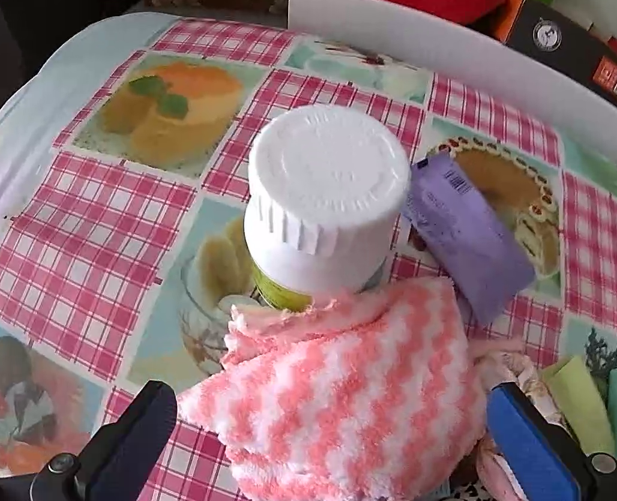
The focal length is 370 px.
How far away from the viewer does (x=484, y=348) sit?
17.4cm

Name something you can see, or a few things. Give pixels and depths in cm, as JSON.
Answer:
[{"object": "white-capped bottle", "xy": [325, 204], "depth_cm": 10.4}, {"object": "purple packet", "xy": [463, 234], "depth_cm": 20.2}, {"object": "pink-and-white striped cloth", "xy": [349, 396], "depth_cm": 13.1}, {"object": "checked table", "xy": [91, 228], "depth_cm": 20.3}]

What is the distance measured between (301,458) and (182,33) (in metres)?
0.349

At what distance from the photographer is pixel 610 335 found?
0.630 feet

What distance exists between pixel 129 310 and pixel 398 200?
0.155 m

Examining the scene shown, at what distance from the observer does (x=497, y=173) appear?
240 mm

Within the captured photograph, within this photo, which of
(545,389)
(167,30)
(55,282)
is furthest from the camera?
(167,30)

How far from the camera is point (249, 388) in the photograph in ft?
0.459

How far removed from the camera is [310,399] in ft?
0.431

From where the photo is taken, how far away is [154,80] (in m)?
0.258

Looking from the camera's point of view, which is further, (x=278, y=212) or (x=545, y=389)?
(x=545, y=389)

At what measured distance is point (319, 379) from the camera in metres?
0.134

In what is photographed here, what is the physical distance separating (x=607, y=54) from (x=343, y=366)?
385 mm

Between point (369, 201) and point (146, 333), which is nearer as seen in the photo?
point (369, 201)

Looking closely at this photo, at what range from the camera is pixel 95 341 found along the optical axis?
175mm

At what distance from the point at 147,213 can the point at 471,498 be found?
23.4cm

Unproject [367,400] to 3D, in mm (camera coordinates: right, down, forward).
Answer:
(22, 57, 130)

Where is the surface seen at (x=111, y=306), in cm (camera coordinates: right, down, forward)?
(-11.1, 2.9, 18.4)
